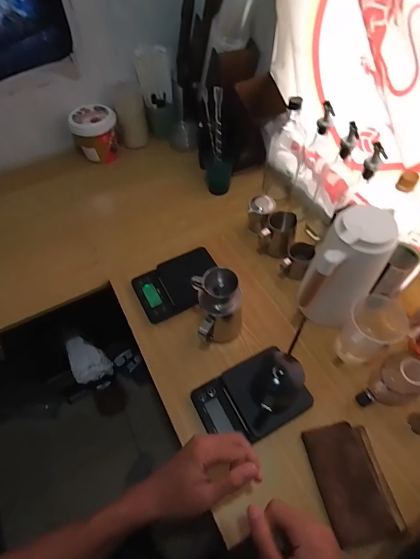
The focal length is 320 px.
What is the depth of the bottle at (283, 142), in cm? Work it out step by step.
Edge pixels: (293, 96), (287, 200)
True span ≈ 26.0 cm
Span in pixels = √((293 - 287)² + (200 - 96)²) = 104 px
Distance from the camera = focal length · true span / span in pixels = 320 · 26.0 / 104 = 80.0 cm
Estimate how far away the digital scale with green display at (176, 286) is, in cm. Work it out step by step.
Edge pixels: (139, 302), (216, 264)
True span ≈ 19.6 cm
Span in pixels = √((216 - 139)² + (302 - 264)²) = 86 px
Distance from the camera = focal length · true span / span in pixels = 320 · 19.6 / 86 = 72.9 cm
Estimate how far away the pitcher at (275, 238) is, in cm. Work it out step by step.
Edge pixels: (277, 211), (277, 258)
True span ≈ 11.2 cm
Span in pixels = 258 - 211 = 47 px
Distance from the camera = focal length · true span / span in pixels = 320 · 11.2 / 47 = 76.3 cm
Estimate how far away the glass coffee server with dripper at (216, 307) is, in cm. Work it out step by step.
Edge pixels: (213, 266), (225, 343)
True span ≈ 14.6 cm
Span in pixels = √((225 - 213)² + (343 - 266)²) = 78 px
Distance from the camera = focal length · true span / span in pixels = 320 · 14.6 / 78 = 59.9 cm
